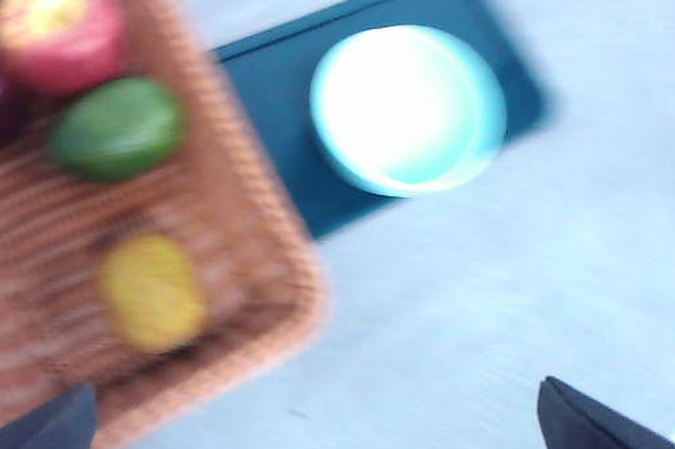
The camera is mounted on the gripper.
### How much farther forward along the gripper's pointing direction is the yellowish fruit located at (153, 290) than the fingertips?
approx. 8.1 in

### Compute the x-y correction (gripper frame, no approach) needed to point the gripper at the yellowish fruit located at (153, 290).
left by 3.7 in and down by 2.7 in

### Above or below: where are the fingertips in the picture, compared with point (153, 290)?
below

